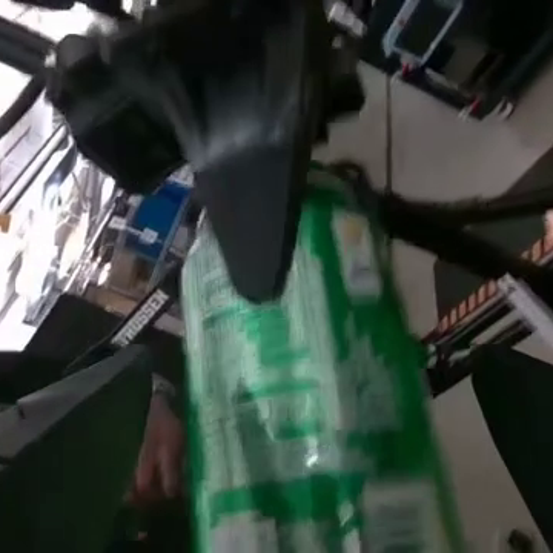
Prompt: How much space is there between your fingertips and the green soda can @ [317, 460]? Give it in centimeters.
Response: 2.1

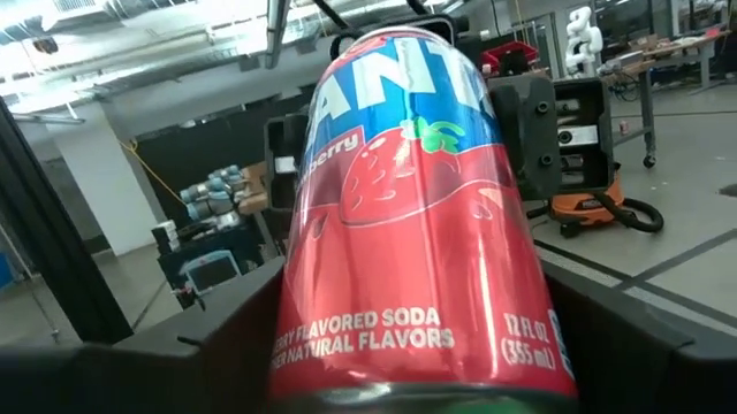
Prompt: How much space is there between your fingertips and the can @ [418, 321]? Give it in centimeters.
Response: 4.1

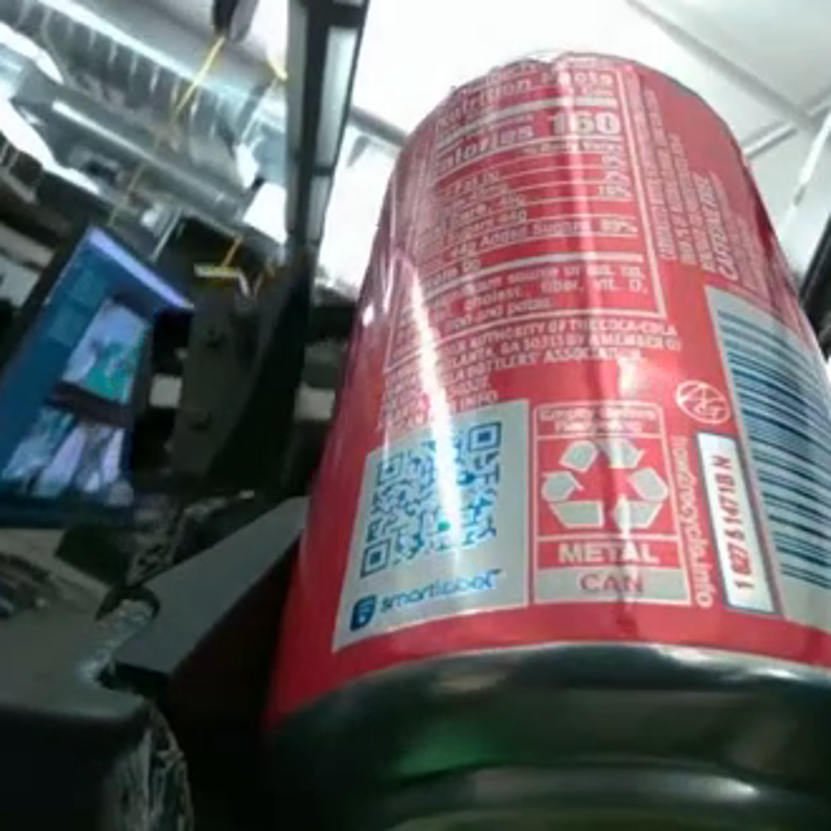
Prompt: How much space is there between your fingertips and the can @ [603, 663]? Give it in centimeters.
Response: 4.9

